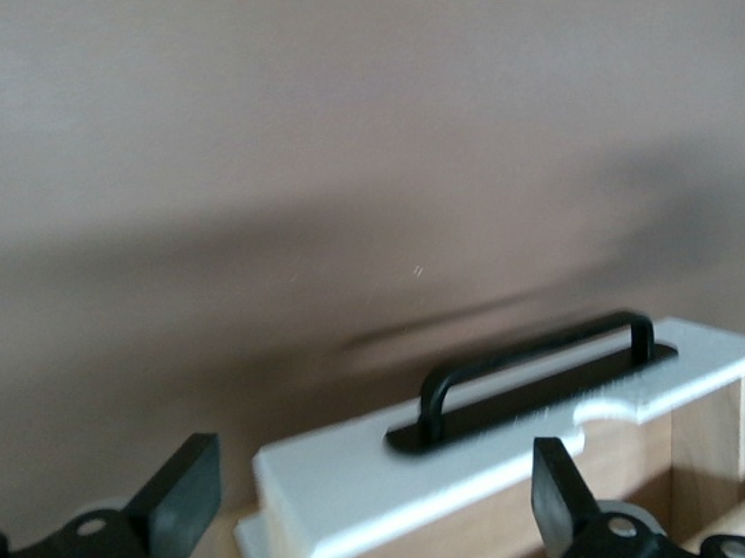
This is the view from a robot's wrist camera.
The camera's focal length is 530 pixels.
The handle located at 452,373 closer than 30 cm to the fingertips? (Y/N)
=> Y
